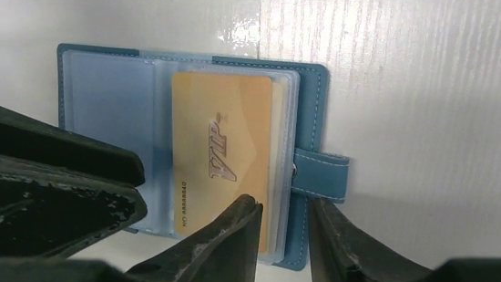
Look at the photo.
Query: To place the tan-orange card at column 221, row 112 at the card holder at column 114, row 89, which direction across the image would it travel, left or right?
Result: left
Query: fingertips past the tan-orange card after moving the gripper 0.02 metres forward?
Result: no
